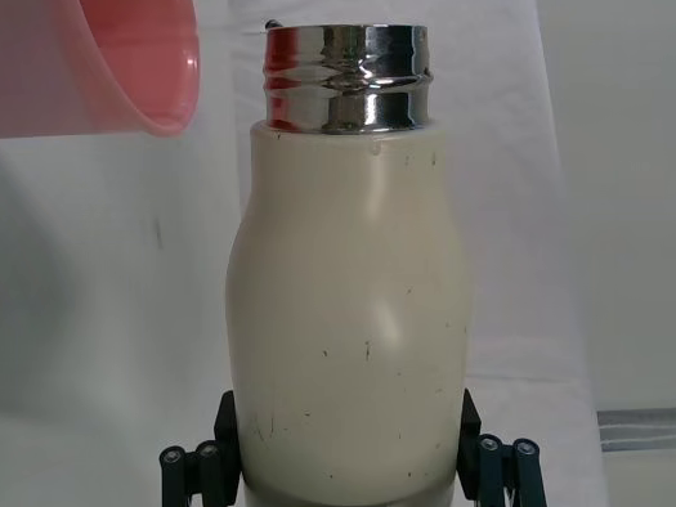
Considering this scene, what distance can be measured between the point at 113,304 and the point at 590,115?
671 mm

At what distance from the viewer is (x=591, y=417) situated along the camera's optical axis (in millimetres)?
472

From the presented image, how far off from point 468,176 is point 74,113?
17.34 inches

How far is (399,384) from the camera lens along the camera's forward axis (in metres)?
0.121

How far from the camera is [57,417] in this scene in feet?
0.611

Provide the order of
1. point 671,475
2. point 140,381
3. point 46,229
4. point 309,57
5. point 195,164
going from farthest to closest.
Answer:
1. point 671,475
2. point 195,164
3. point 140,381
4. point 46,229
5. point 309,57

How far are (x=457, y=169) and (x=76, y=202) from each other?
38.3cm

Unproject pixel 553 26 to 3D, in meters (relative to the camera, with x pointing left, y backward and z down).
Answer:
(-0.297, -0.693, -0.314)

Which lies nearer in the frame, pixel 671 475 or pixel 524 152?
pixel 524 152

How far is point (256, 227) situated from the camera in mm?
122

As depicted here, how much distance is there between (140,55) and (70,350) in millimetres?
118

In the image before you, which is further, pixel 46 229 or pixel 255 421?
pixel 46 229

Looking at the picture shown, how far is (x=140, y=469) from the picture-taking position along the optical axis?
235 mm

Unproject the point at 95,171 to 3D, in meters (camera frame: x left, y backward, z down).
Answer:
(0.106, -0.218, -0.036)

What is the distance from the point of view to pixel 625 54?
0.683 m

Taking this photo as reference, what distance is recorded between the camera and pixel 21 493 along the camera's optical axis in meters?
0.166

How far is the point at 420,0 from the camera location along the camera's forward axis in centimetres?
52.7

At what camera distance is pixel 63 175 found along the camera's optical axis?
0.645 ft

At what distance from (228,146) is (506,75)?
0.297m

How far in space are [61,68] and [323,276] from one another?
0.226 feet

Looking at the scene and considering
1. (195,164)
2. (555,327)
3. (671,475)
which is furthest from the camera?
(671,475)

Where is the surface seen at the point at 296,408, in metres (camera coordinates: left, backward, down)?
(0.010, -0.125, 0.038)
